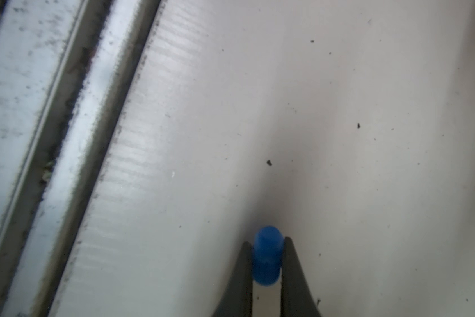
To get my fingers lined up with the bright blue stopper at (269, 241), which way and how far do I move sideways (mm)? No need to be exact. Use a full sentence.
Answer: The arm's lateral step to align the jaws with the bright blue stopper at (269, 241) is 3 mm to the right.
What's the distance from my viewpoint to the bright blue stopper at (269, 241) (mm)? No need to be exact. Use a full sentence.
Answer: From the viewpoint of this photo, the bright blue stopper at (269, 241) is 82 mm away.
